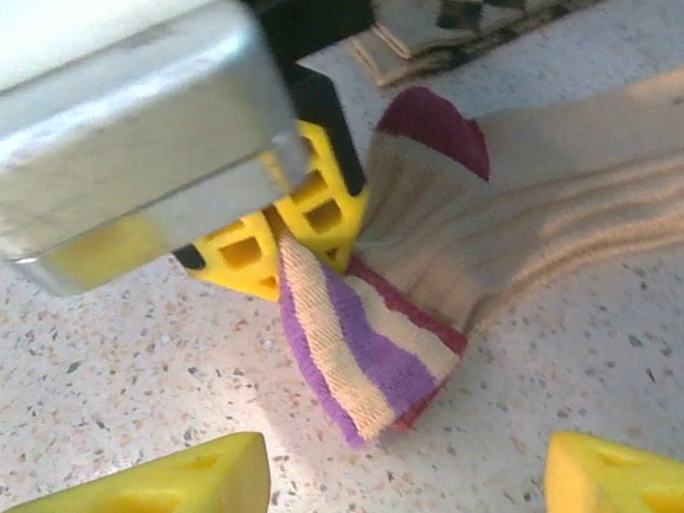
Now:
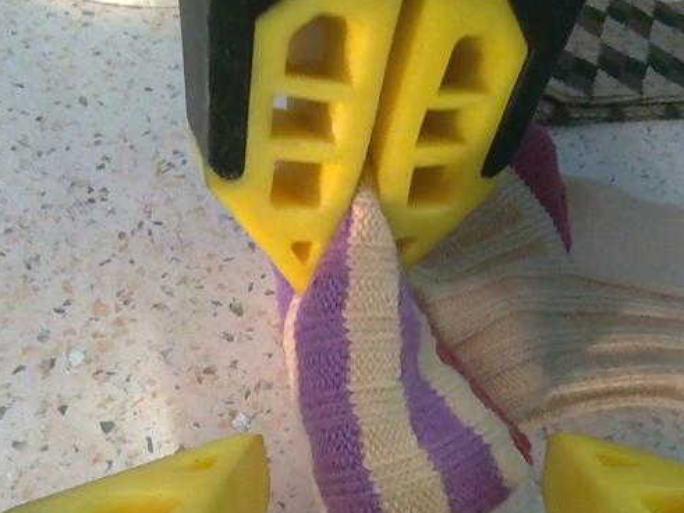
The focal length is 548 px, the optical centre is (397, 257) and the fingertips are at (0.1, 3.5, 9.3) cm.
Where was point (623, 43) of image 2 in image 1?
out of view
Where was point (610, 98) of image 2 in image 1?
[496, 25]
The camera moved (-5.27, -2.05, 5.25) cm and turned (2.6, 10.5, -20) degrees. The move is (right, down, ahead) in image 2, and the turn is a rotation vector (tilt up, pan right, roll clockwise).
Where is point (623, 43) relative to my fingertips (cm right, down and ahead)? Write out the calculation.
Same point in image 1: out of view, so can't triangulate
Depth: about 24.4 cm
Right of the camera: about 10.2 cm
Down from the camera: about -9.6 cm
Offset = (right, down, depth) - fingertips = (10.2, -9.6, 24.4) - (0.1, 3.5, 9.3) = (10.1, -13.1, 15.1) cm
Would the fingertips close on that exact spot? no
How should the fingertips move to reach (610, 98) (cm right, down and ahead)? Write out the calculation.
Same point in image 1: (496, 25)
Lens distortion: small
With the camera's turn undone = (496, 25) rotated by (-2.6, -10.5, 20) degrees = (461, 88)
Disparity in x = 461 - 610 = -149 px
Pixels from centre = 461 - 397 = 64 px
Depth = (focal length * move right - pixels from centre * move ahead) / disparity = (548 * (-5.27) - 64 * 5.25) / (-149) = (-2887.96 - 336) / (-149) = -3223.96 / (-149) = 21.6 cm
Right of the camera = (x - centre x) * depth / focal length = (610 - 397) * 21.6 / 548 = 8.4 cm
Down from the camera = (y - centre y) * depth / focal length = (98 - 257) * 21.6 / 548 = -6.3 cm
Offset = (right, down, depth) - fingertips = (8.4, -6.3, 21.6) - (0.1, 3.5, 9.3) = (8.3, -9.8, 12.3) cm
Would the fingertips close on that exact spot? no
